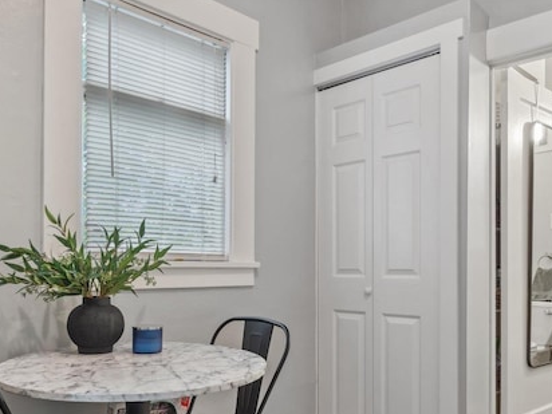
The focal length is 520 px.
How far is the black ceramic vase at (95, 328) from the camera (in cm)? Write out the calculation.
Edges: (66, 325), (125, 325)
Physical size ≈ 20.7 cm
Size in pixels = 125 - 66 = 59 px
Depth = focal length · physical size / size in pixels = 520 · 20.7 / 59 = 182.4 cm
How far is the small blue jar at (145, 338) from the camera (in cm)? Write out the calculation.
Edges: (132, 340), (162, 340)
Physical size ≈ 10.9 cm
Size in pixels = 162 - 132 = 30 px
Depth = focal length · physical size / size in pixels = 520 · 10.9 / 30 = 188.9 cm
